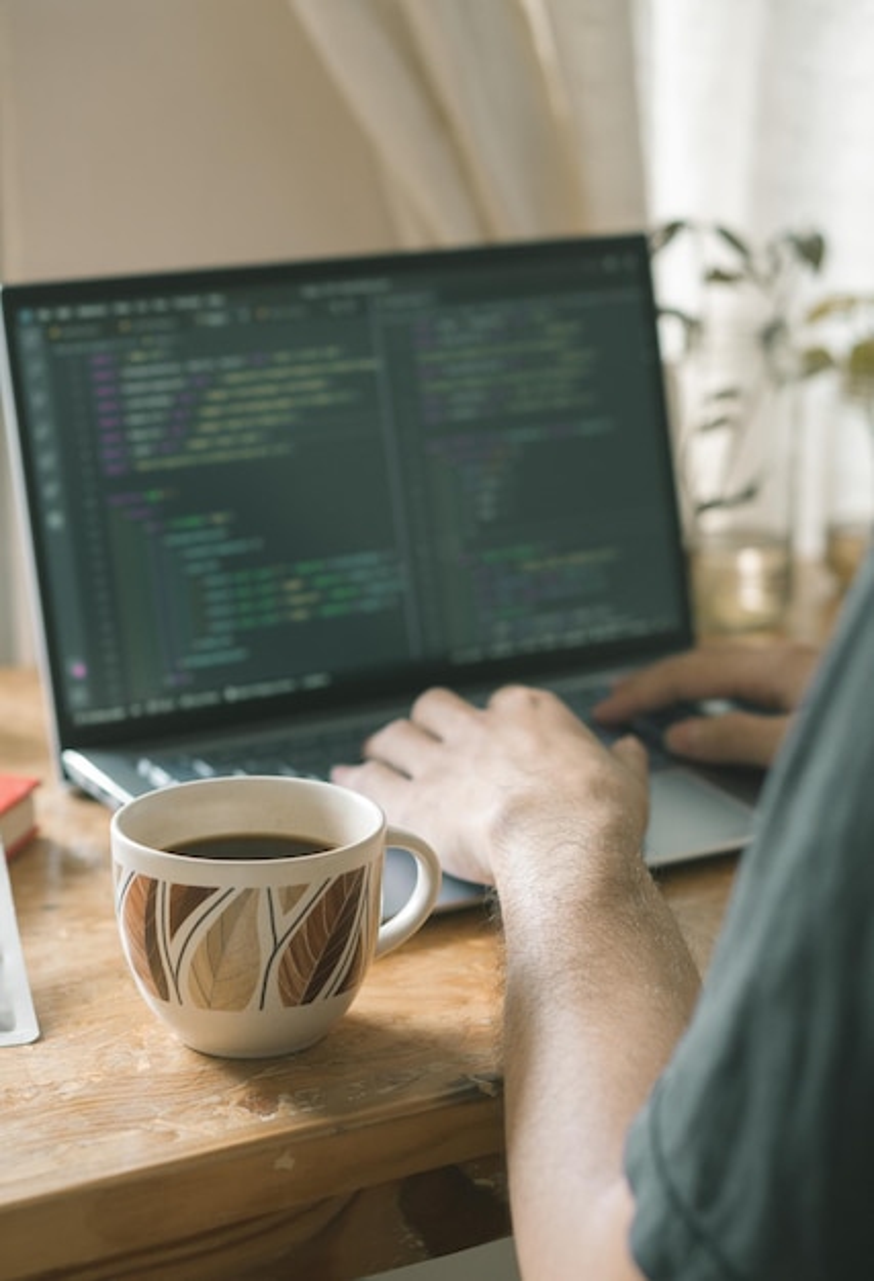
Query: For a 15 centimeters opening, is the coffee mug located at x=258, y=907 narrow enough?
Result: Yes.
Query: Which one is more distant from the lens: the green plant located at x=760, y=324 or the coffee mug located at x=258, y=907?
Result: The green plant.
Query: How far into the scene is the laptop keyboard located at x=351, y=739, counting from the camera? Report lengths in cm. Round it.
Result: 123 centimeters.
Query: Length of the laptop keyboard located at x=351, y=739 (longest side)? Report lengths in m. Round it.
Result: 0.27 meters.
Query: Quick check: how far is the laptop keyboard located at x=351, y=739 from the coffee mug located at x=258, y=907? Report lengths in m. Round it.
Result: 0.33 meters.
